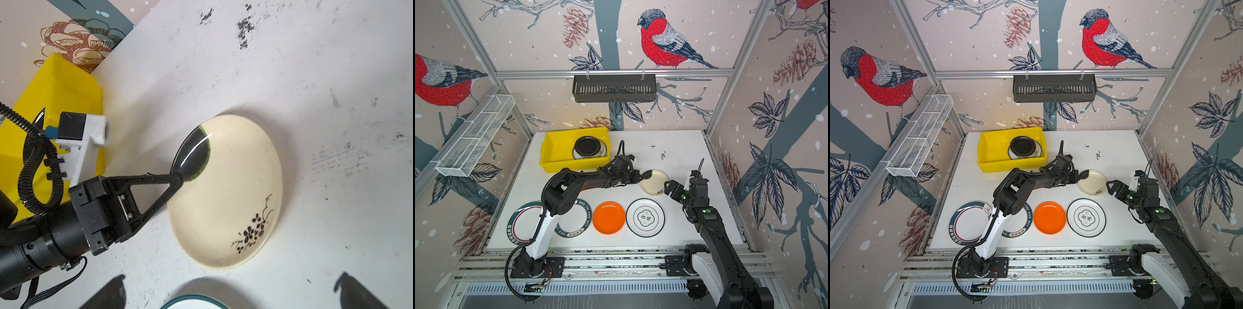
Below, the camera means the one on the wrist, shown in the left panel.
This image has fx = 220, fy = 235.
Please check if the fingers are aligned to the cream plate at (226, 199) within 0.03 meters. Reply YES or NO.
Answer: NO
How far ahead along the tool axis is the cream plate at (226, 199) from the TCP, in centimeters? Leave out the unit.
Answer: 14.3
